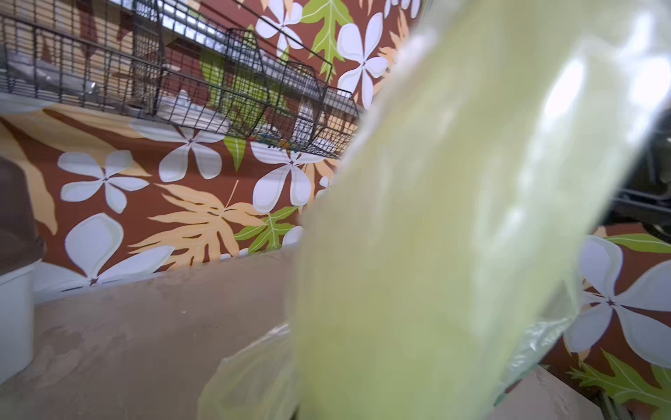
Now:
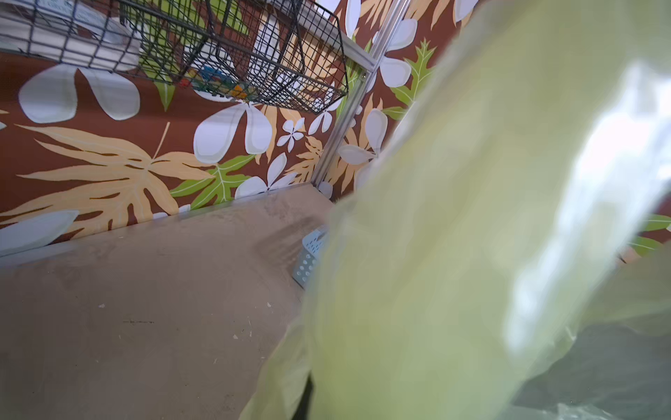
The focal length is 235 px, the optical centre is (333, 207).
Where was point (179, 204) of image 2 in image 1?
[240, 247]
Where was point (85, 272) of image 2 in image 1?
[175, 289]
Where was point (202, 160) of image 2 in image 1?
[258, 210]
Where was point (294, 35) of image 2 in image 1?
[323, 111]
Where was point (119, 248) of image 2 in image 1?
[198, 275]
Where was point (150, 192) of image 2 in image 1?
[221, 235]
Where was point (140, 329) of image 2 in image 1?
[209, 331]
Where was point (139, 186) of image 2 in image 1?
[214, 229]
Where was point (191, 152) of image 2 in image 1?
[251, 203]
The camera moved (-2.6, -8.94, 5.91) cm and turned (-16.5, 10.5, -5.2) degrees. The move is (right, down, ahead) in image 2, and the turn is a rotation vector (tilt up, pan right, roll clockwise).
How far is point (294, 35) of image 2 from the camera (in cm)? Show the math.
Same point in image 1: (323, 111)
Lens distortion: small, but non-square pixels can throw off triangulation
Depth ≈ 43.5 cm
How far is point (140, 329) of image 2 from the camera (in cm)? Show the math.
Same point in image 1: (209, 331)
Lens distortion: small, but non-square pixels can throw off triangulation
Depth ≈ 29.4 cm
